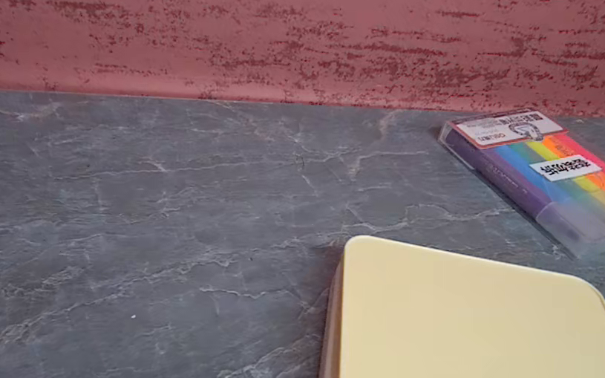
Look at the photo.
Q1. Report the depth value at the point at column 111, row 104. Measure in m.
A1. 0.39 meters

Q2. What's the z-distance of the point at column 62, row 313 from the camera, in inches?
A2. 9 inches

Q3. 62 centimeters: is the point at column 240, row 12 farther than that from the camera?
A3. No

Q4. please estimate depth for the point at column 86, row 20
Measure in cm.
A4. 40 centimeters

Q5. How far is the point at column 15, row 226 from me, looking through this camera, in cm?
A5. 27 centimeters

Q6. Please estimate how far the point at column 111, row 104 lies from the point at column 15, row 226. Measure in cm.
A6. 14 centimeters

